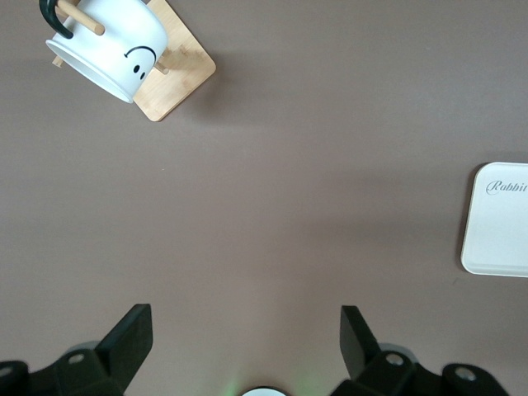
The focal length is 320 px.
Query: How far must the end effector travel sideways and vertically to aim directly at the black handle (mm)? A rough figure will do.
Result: left: 180, up: 211
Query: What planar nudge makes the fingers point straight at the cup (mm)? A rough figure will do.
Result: left: 138, up: 192
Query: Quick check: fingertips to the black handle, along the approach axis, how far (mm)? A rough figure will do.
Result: 148
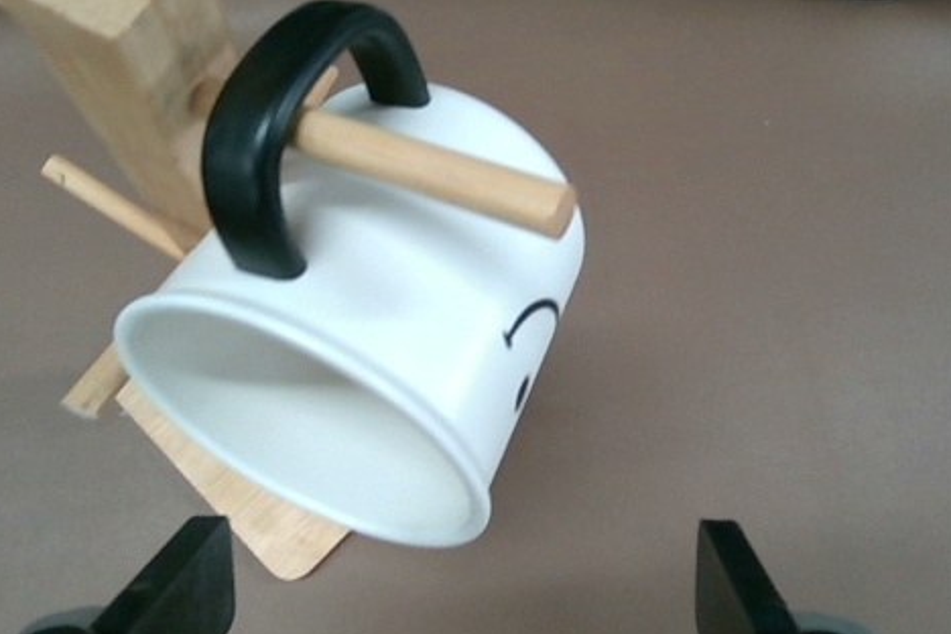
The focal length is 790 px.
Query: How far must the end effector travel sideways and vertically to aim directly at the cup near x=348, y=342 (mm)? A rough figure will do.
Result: left: 22, up: 48
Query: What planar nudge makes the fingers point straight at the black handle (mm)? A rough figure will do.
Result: left: 37, up: 88
